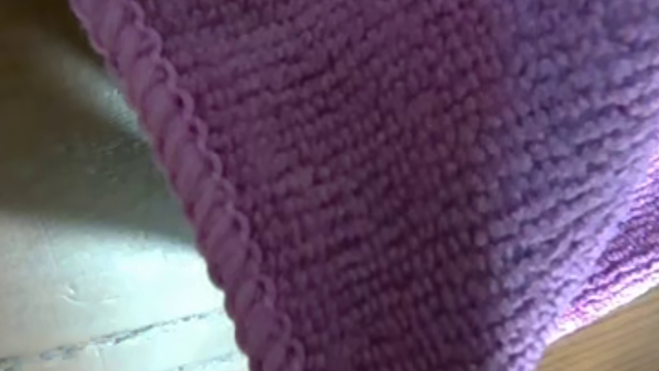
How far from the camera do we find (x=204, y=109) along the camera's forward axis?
61 millimetres

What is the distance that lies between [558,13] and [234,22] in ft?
0.122

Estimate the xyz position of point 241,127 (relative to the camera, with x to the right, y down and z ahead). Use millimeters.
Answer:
(-9, -6, 63)

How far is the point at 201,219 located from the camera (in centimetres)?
6.2

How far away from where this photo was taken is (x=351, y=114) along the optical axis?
0.066 m

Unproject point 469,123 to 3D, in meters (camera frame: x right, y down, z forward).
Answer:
(0.016, -0.007, 0.068)

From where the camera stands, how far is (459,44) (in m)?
0.067

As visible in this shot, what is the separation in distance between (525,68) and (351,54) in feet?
0.067

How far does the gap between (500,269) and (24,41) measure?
6.0 centimetres

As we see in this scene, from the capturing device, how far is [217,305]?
106mm

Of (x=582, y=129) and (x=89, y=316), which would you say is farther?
(x=89, y=316)

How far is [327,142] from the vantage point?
0.066m

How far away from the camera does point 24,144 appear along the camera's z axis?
0.075m

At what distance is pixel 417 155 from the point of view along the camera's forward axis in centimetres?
6.8

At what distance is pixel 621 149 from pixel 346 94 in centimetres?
3.7

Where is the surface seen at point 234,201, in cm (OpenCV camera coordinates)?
(-1.0, 0.2, 6.2)

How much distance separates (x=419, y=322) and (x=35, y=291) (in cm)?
5.8

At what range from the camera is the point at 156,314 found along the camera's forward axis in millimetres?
102

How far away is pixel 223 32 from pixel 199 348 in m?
0.068

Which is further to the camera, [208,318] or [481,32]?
[208,318]
